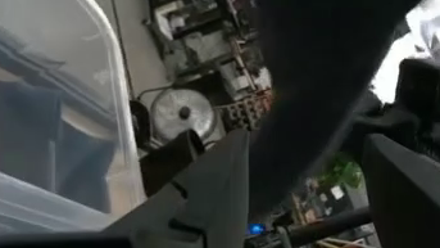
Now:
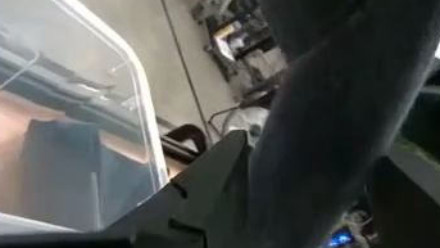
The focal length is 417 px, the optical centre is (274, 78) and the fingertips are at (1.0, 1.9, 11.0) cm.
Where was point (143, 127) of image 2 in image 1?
[115, 104]
